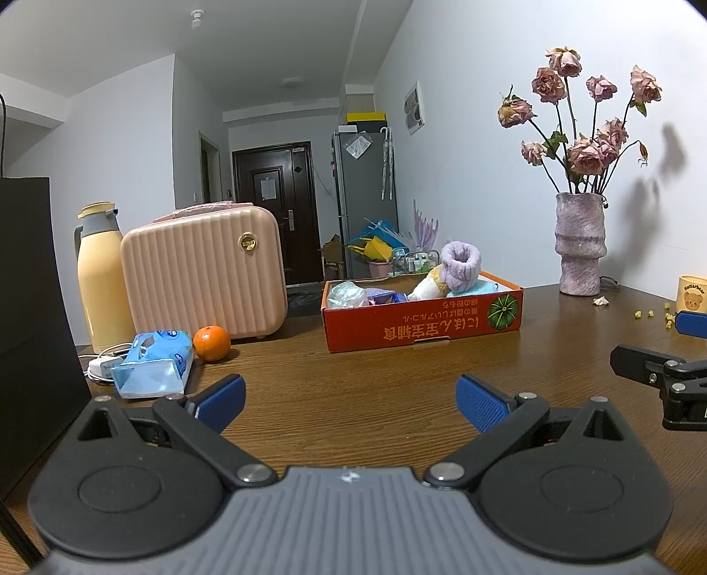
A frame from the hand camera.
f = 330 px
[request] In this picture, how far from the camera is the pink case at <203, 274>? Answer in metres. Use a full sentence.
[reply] The pink case at <203, 274> has a depth from the camera of 0.536 m.
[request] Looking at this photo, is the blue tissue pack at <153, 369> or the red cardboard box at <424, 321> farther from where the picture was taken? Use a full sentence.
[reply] Checking the blue tissue pack at <153, 369> against the red cardboard box at <424, 321>, the farther from the camera turns out to be the red cardboard box.
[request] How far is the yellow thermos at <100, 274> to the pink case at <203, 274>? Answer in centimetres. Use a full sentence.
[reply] As the crow flies, the yellow thermos at <100, 274> to the pink case at <203, 274> is 23.9 cm.
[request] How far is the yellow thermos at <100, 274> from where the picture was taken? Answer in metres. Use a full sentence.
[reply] The camera sees the yellow thermos at <100, 274> at a depth of 0.512 m.
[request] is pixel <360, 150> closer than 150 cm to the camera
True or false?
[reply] false
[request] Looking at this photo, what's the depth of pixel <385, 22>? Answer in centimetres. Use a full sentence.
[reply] Pixel <385, 22> appears at a camera distance of 202.0 cm.
